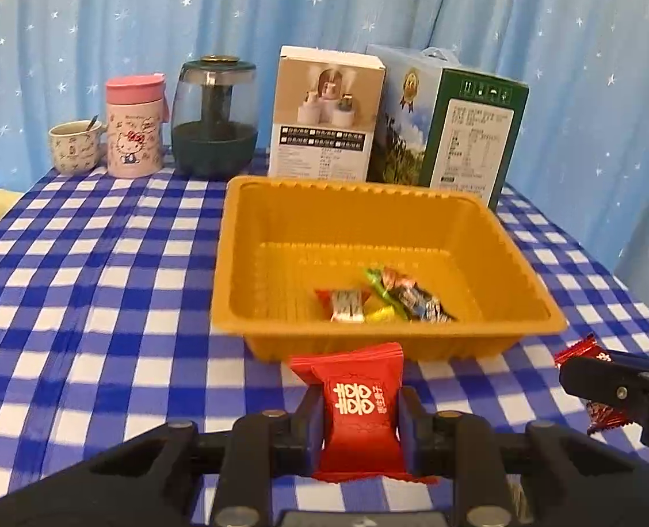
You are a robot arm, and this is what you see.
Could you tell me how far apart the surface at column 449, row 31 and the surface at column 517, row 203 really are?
13.7 inches
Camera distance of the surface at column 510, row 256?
14.9 inches
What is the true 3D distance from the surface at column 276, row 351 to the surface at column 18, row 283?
10.9 inches
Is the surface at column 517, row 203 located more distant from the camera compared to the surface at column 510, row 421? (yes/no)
yes
